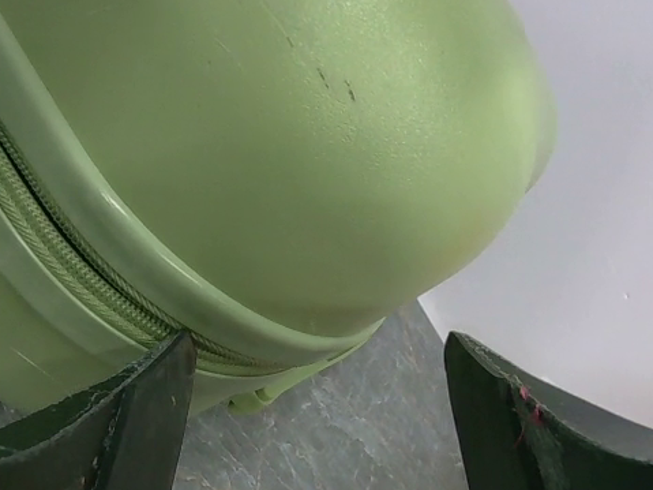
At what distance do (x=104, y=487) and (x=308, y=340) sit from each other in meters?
0.080

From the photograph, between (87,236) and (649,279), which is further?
(649,279)

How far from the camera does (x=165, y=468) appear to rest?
12.0 centimetres

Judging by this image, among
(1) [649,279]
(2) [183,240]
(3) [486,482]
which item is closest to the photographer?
(3) [486,482]

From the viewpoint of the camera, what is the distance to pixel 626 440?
75mm

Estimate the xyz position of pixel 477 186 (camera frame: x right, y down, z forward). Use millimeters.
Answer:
(38, -15, 135)

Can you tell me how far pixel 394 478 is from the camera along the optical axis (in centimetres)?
40.9

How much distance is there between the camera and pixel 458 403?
134 mm

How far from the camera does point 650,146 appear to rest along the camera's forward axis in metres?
0.527

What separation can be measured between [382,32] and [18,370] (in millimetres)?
148

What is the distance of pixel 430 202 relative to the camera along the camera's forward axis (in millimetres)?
129

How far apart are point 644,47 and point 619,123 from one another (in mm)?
72

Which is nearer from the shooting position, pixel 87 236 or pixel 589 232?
pixel 87 236

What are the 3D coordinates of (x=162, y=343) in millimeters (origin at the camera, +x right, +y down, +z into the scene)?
(-42, 25, 136)

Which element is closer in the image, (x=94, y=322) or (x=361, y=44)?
(x=361, y=44)

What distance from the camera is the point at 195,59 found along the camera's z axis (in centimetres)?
11.4

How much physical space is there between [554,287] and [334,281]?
0.513 m

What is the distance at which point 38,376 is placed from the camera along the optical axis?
165 mm

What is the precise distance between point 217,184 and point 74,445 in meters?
0.066

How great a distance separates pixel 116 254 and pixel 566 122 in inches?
21.09

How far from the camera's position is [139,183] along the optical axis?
0.416 ft

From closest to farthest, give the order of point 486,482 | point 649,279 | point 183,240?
point 486,482
point 183,240
point 649,279

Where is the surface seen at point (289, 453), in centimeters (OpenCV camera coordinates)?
(-2.3, 13.3, 33.3)
